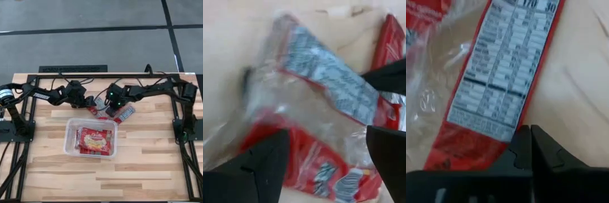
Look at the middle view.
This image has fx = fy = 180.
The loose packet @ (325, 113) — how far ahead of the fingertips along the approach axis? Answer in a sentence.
The gripper's remaining advance to be level with the loose packet @ (325, 113) is 0.030 m.
